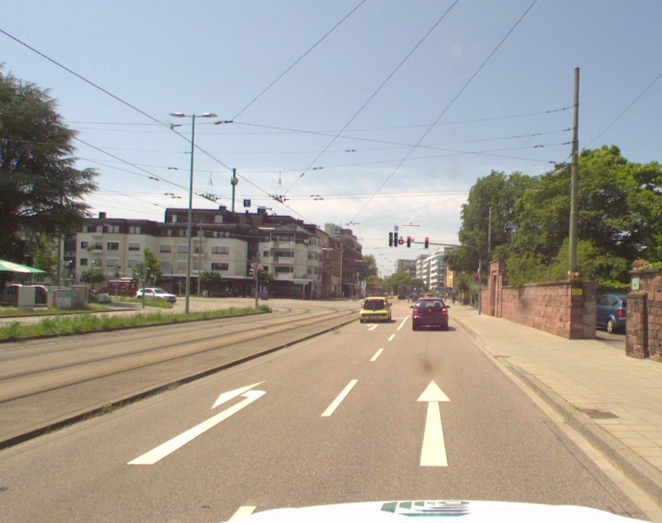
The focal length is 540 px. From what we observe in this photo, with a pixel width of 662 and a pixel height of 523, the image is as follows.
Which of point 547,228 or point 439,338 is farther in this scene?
point 547,228

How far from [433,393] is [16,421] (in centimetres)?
533

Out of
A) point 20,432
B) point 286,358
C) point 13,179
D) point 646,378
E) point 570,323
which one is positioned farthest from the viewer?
point 13,179

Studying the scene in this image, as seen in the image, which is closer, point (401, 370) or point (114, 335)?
point (401, 370)

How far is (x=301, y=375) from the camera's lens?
34.9ft

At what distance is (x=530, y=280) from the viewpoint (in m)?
24.3

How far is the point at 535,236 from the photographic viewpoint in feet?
129

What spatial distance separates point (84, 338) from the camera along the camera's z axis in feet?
58.9

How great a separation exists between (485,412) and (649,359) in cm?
639

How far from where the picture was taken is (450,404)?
7.12 meters

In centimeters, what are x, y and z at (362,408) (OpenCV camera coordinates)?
(48, 198, 733)

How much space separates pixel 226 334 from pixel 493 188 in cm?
3966

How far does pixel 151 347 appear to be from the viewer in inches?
615

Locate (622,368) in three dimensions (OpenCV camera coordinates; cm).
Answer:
(554, 199, 944)

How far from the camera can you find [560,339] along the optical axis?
16.4 metres

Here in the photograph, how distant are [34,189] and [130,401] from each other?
4459cm

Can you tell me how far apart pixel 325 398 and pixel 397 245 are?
113ft

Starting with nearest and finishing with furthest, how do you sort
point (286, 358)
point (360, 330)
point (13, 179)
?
point (286, 358), point (360, 330), point (13, 179)

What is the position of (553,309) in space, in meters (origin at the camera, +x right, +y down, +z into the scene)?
(8.38, 1.76, 19.14)

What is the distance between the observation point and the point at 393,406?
7.27 meters

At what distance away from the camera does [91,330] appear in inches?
769

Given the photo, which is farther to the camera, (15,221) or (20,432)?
(15,221)

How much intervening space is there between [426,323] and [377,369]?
1234cm
